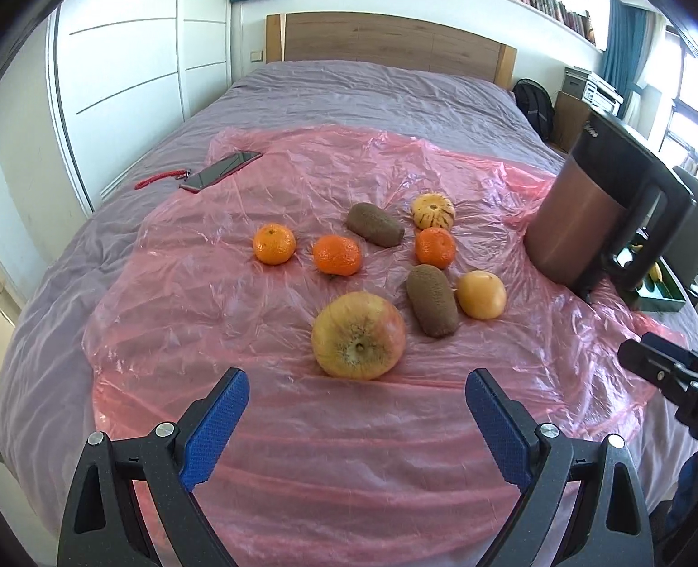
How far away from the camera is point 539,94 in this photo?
1.213 m

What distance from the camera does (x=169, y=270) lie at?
258 millimetres

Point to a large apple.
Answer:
(358, 335)

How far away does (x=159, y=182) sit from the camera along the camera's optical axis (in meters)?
0.415

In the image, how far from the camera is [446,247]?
0.913 feet

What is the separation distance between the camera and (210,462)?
0.068 m

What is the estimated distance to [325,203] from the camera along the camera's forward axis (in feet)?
1.103

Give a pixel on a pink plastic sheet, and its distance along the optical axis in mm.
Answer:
(308, 177), 369 mm

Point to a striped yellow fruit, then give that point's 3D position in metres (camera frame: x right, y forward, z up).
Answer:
(432, 211), at (0.101, 0.319, 0.088)

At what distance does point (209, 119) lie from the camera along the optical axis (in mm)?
647

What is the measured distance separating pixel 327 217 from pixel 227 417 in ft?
0.875

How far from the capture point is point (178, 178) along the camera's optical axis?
16.70 inches

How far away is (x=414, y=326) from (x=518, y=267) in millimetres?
172

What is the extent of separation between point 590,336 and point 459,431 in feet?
0.677

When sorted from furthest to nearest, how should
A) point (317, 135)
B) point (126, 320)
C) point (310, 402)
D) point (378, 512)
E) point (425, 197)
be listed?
1. point (317, 135)
2. point (425, 197)
3. point (126, 320)
4. point (310, 402)
5. point (378, 512)

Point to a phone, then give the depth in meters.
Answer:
(220,171), 0.436 meters

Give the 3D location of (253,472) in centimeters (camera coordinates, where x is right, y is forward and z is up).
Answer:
(-6.2, 14.0, -11.9)

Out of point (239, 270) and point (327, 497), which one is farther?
point (239, 270)

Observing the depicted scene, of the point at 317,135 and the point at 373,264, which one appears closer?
the point at 373,264

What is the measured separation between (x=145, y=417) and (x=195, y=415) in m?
0.151

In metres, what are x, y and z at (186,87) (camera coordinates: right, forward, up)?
(-0.784, 0.918, 0.955)
